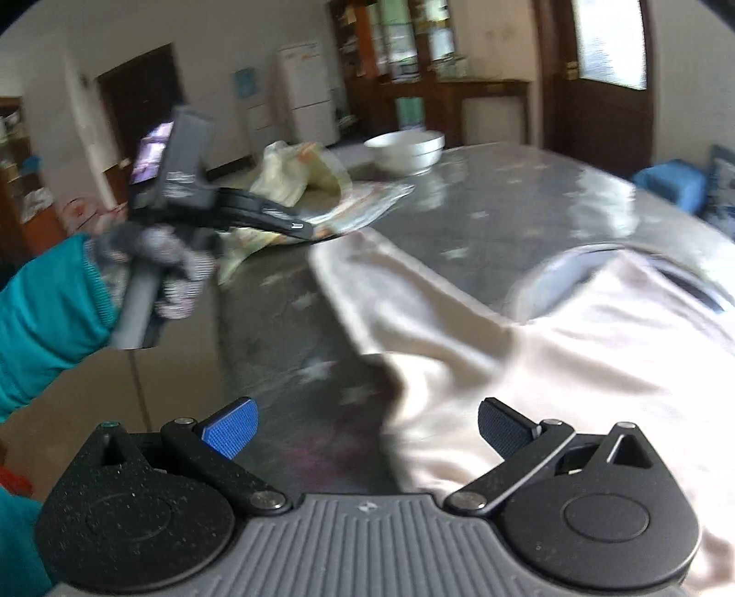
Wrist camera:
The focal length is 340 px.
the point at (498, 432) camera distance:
4.5 in
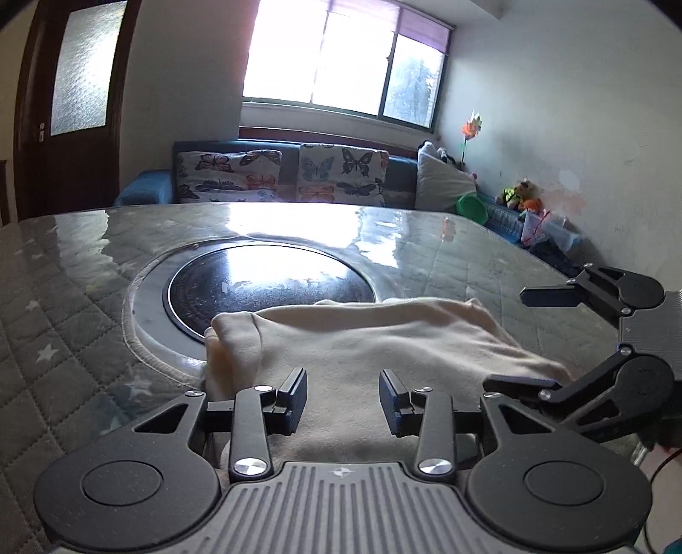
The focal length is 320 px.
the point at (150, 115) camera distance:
54.9 in
